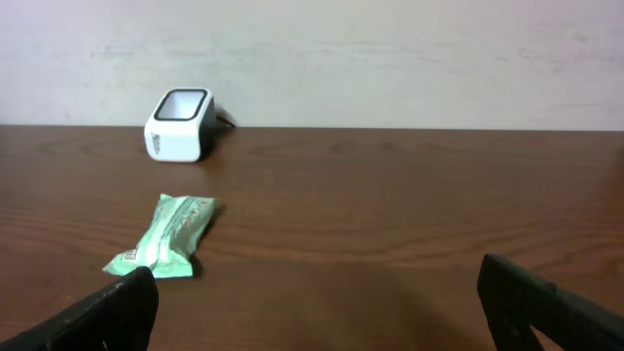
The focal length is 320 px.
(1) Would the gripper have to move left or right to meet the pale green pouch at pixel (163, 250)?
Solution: Left, I think.
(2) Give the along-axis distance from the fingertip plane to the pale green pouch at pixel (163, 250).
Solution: 157 mm along the approach axis.
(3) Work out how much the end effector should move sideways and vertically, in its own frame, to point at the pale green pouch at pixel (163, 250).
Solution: Go 133 mm to the left and 109 mm down.
